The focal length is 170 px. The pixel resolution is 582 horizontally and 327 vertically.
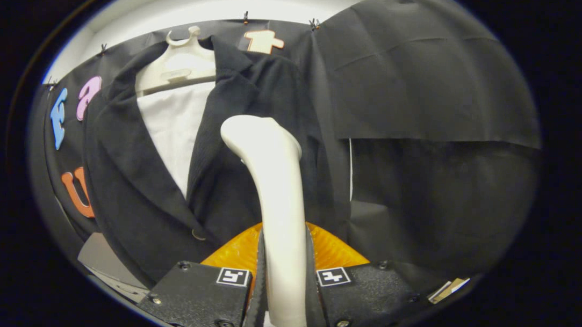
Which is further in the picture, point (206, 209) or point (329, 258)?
point (206, 209)

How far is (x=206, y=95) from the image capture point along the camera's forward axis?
0.617 ft

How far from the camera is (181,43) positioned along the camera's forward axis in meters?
0.169

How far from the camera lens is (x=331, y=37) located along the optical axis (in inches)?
25.18

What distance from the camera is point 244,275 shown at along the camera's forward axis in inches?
2.49

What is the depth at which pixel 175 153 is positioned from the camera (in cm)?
18.0

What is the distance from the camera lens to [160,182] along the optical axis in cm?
15.8

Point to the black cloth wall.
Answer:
(423, 66)

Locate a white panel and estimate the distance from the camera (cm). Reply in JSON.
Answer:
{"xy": [175, 120], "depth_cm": 17.7}

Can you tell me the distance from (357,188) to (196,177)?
34.56 inches

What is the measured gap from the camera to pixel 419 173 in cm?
53.1

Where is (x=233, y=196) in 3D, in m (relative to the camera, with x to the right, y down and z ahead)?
(-0.072, 0.048, 0.207)

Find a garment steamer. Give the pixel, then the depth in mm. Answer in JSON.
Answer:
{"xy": [274, 195], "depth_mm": 122}

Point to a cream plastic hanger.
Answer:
(180,64)

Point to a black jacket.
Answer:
(132,185)

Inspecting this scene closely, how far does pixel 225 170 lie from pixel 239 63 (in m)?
0.168

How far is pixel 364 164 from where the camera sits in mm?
825

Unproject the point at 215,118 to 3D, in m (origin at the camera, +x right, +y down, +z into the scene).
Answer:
(-0.086, -0.059, 0.179)

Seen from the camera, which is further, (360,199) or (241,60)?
(360,199)

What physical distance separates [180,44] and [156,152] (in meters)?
0.211

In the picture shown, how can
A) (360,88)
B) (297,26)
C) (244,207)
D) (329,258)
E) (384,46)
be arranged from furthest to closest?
(297,26), (360,88), (384,46), (244,207), (329,258)

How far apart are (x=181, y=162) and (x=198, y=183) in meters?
0.037
